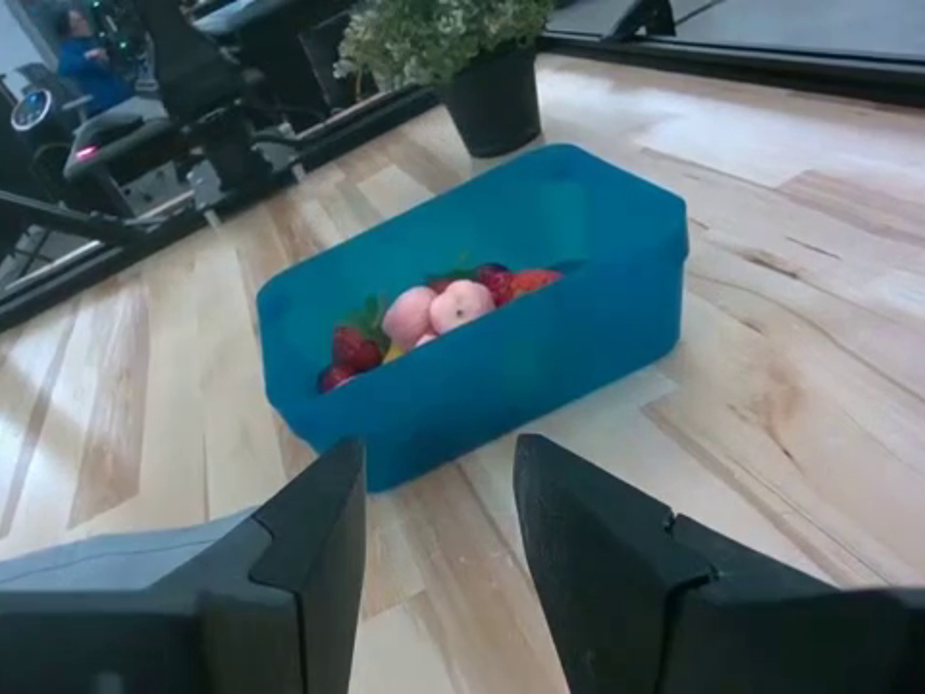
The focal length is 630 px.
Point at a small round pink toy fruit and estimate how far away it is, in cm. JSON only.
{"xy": [407, 319], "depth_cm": 31.3}
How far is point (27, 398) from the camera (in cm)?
52.6
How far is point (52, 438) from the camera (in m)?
0.451
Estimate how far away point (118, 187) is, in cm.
104.8
